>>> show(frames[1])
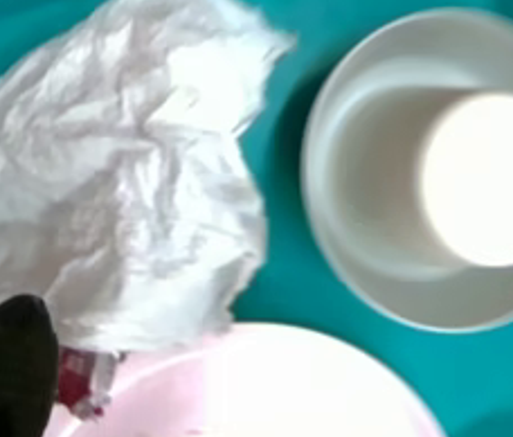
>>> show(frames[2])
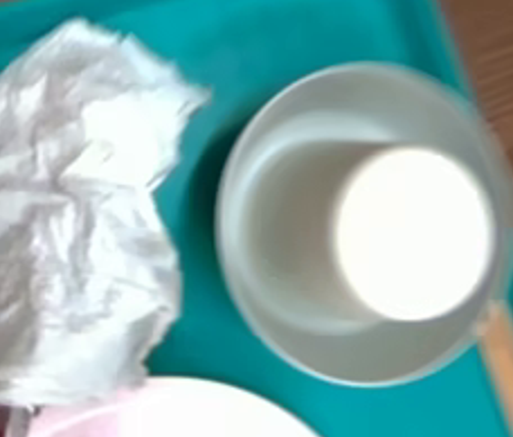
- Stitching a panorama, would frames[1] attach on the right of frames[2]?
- no
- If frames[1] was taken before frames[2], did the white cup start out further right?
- yes
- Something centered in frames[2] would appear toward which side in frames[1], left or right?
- right
